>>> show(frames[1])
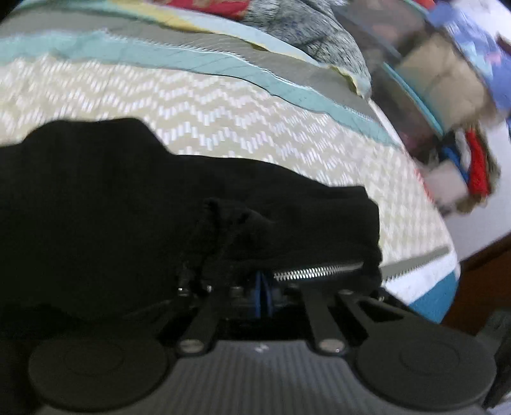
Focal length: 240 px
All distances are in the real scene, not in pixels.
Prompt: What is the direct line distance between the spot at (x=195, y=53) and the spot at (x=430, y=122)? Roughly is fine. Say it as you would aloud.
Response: Seventy-one centimetres

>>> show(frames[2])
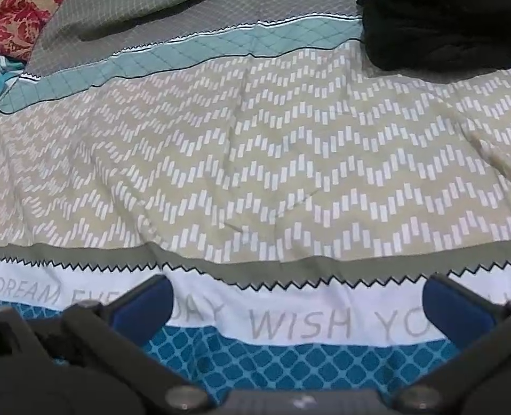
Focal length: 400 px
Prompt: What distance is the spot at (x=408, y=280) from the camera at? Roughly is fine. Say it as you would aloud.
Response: Twenty-three centimetres

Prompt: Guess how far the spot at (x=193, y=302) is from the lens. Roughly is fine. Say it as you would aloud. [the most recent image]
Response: Twenty-five centimetres

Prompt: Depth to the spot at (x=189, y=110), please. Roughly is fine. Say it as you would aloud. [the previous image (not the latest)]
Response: Twenty-two centimetres

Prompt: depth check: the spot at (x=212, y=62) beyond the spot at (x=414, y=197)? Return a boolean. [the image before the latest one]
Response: False

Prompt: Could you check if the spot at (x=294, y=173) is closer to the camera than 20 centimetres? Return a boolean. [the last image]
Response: False

